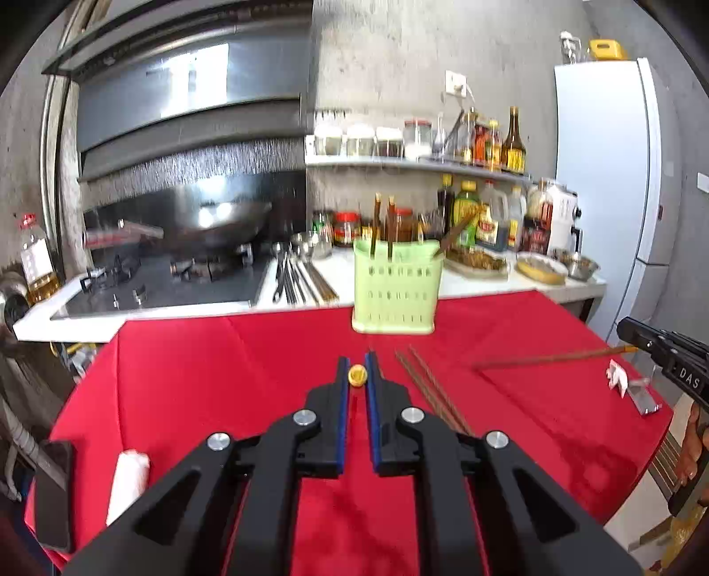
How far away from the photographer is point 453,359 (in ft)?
1.269

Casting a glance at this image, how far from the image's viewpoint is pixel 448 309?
0.520m

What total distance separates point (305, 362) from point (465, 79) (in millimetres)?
1058

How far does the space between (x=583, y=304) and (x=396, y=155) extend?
2.985 feet

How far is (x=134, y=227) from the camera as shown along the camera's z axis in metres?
0.390

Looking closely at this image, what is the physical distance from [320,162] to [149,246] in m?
0.690

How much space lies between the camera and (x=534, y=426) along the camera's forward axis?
0.847ft

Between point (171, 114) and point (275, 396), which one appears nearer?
point (275, 396)

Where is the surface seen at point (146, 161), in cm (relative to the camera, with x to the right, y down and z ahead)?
(-71.2, -47.0, 64.8)

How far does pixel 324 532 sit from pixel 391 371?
0.233 metres

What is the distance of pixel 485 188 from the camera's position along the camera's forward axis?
0.865m

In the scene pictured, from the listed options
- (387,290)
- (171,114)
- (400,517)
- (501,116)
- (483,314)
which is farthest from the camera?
(501,116)

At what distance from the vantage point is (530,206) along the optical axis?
78.8cm

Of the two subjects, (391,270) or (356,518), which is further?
(391,270)

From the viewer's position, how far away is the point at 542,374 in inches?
13.35

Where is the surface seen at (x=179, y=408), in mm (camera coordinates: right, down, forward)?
(-225, 142, 278)

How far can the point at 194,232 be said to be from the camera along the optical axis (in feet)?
1.580

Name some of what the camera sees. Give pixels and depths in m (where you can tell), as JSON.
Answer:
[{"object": "dark phone", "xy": [53, 492]}, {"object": "white paper roll", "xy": [129, 479]}, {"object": "red tablecloth", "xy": [222, 377], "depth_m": 0.339}, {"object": "pale green perforated holder", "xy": [397, 288], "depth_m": 0.417}]
